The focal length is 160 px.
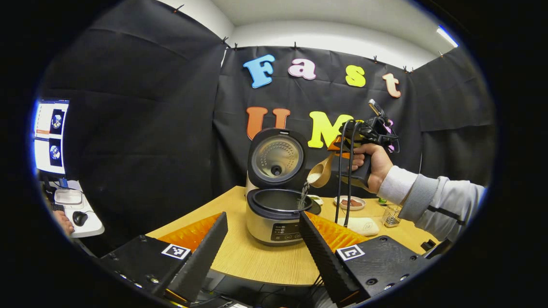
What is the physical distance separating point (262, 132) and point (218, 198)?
0.494 metres

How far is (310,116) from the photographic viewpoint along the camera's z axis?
106.4 cm

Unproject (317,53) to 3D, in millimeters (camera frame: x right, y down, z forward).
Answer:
(387, -979, 1018)

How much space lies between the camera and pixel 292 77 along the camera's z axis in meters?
1.058

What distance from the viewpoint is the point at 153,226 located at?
0.629m

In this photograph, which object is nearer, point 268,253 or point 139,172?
point 268,253

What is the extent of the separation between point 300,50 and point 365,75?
23.99 inches

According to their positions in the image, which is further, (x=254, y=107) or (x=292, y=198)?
(x=254, y=107)

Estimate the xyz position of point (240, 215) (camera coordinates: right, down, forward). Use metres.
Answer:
(-0.137, 0.293, 0.591)

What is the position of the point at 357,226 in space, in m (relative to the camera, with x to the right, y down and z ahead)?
(0.330, 0.328, 0.481)

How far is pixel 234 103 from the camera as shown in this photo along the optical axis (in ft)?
3.517

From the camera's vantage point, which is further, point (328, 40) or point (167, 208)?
point (328, 40)

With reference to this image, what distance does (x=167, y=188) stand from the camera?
2.483ft

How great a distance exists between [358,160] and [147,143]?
3.060 feet

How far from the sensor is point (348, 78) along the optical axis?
1.012m

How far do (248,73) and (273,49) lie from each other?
0.351 metres

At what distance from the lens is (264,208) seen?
398 mm

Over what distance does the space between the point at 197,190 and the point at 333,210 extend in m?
0.889

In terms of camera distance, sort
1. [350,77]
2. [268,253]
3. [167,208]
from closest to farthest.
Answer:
[268,253] < [167,208] < [350,77]

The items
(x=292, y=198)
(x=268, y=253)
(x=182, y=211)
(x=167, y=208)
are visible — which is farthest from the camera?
(x=182, y=211)

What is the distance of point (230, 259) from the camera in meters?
0.303

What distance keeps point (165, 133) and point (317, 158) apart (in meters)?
1.009

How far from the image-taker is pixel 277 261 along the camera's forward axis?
0.314 m
